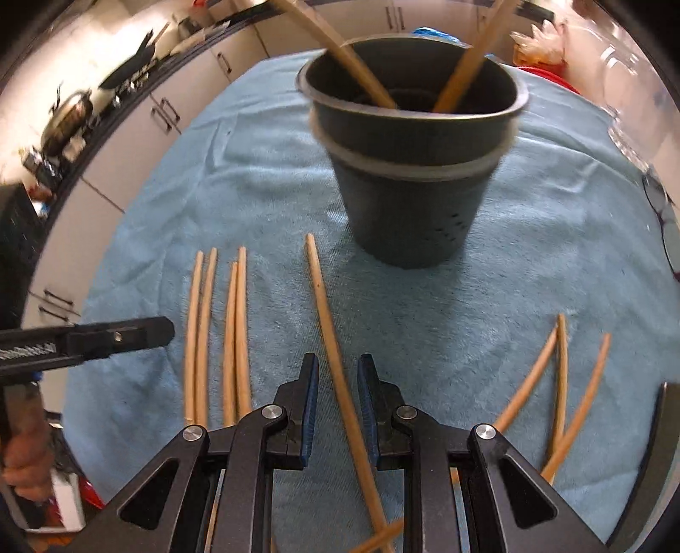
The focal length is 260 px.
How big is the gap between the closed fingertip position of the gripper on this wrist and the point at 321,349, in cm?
1.4

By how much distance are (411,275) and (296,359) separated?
0.259 ft

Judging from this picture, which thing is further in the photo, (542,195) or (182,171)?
(182,171)

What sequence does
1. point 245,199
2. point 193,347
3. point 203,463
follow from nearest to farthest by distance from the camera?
point 203,463, point 193,347, point 245,199

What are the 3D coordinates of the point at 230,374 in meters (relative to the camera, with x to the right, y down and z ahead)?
(-0.061, 0.047, 0.139)

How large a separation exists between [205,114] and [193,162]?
0.445ft

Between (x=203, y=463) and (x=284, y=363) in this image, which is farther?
(x=284, y=363)

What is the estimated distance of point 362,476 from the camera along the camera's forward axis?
106mm

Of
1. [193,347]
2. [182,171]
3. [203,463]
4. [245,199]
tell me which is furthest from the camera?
[182,171]

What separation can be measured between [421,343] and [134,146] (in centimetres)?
103.7

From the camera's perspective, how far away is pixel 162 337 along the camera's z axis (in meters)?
0.133

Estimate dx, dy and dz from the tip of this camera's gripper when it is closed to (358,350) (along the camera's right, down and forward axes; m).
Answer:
(0.011, -0.007, 0.005)

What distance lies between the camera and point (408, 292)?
0.138 metres

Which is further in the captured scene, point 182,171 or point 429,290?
point 182,171

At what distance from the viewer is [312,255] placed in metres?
0.154

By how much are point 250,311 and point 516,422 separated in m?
0.167

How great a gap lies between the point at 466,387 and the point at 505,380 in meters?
0.024

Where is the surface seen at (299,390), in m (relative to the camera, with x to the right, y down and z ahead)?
(-0.013, 0.036, 0.093)

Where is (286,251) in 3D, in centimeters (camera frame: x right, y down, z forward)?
(-3.2, -2.7, 16.4)

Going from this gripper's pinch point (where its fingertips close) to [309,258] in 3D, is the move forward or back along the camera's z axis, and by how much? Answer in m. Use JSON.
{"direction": "forward", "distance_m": 0.025}

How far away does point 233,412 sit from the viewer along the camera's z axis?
13.1 cm

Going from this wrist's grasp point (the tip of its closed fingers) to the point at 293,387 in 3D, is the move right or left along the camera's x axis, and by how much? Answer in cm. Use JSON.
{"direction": "left", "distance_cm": 1.7}

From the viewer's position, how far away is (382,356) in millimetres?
130

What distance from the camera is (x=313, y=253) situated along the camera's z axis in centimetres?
15.4

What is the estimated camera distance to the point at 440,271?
0.138m

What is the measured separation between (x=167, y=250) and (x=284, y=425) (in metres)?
0.195

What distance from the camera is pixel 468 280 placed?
13.3 cm
